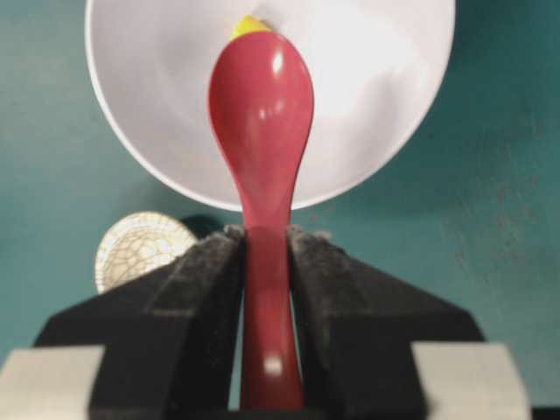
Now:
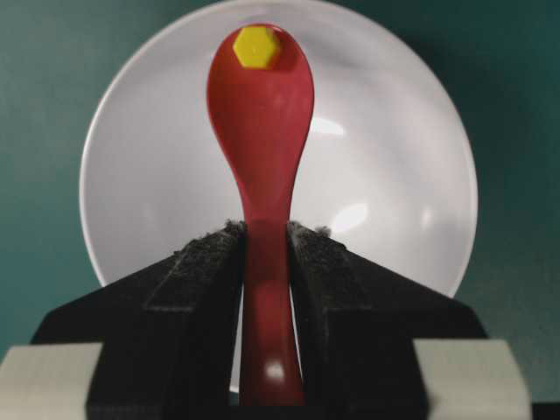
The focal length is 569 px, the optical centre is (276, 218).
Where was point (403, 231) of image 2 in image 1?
[409, 37]
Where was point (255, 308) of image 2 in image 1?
moved
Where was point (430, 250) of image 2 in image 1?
[434, 42]
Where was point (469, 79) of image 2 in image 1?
out of view
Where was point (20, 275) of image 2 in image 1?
[44, 130]
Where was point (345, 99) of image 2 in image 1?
out of view
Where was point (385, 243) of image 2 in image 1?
[391, 55]
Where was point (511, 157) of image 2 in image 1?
out of view
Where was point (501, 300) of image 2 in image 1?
[512, 129]
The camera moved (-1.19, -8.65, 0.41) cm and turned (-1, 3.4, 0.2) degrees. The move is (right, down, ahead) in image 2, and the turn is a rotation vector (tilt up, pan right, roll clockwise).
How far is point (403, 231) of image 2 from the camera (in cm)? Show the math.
In image 1: (409, 37)
Lens distortion: small
With the camera's turn undone = (409, 37) rotated by (1, -3.4, -0.2) degrees = (374, 28)
Disparity in y = 28 - 231 = -203 px
Pixels from centre = 28 - 218 = -190 px
Depth = (focal length × move down - pixels from centre × move ahead) / disparity = (569 × (-8.65) - (-190) × 0.41) / (-203) = (-4921.85 - (-77.9)) / (-203) = -4843.95 / (-203) = 23.9 cm
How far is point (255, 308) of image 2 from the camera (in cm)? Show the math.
In image 1: it moved, so can't triangulate
Depth ≈ 15.3 cm
